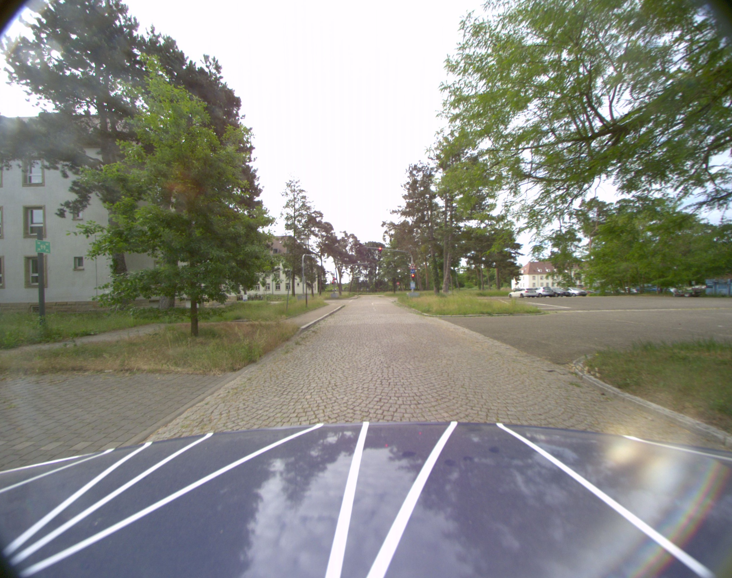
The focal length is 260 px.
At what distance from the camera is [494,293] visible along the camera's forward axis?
49350mm

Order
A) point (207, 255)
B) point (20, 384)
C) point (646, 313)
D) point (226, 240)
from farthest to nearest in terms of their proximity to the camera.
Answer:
point (646, 313) > point (226, 240) > point (207, 255) > point (20, 384)

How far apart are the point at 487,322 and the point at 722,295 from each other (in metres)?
30.2

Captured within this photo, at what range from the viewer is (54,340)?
850 centimetres

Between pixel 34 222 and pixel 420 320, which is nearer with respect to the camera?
pixel 420 320

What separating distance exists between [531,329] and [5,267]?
32.4m

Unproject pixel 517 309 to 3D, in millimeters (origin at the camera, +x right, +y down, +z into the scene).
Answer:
(9086, 1213, 15590)

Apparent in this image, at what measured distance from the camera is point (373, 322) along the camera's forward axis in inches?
518

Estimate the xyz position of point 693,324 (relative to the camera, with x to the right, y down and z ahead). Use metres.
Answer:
(13.38, 1.47, 10.62)

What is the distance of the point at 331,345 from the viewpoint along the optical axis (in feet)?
26.1

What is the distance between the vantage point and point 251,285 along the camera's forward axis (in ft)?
26.5

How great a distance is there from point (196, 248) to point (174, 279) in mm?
1100

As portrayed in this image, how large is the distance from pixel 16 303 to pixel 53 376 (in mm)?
21948

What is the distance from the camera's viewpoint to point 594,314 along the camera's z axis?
51.0ft

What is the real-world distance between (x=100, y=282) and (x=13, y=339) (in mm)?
13305

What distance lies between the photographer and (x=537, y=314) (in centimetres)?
1496

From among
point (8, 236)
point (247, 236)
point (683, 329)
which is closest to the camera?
point (247, 236)

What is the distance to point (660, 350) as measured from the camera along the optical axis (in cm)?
673

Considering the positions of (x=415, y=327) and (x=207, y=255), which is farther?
(x=415, y=327)

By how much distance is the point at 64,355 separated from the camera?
608 centimetres

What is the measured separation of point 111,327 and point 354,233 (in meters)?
70.5

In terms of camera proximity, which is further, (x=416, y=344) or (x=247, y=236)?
(x=247, y=236)

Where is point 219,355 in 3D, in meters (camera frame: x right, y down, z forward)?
(-3.43, 1.55, 6.06)
